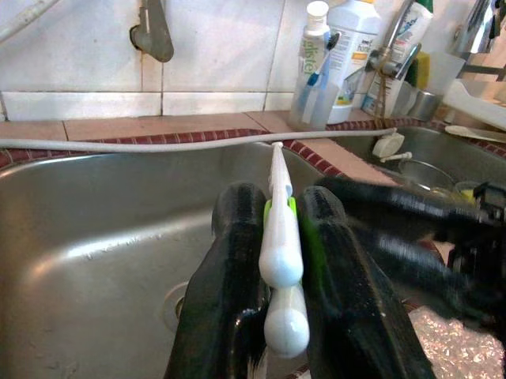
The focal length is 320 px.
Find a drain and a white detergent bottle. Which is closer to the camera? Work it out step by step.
Drain: pixel (175, 298), depth ≈ 41.7 cm
White detergent bottle: pixel (356, 19), depth ≈ 50.9 cm
Comparison: 41.7 < 50.9
Answer: drain
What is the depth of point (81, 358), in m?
0.334
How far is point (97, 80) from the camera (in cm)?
42.0
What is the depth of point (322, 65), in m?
0.477
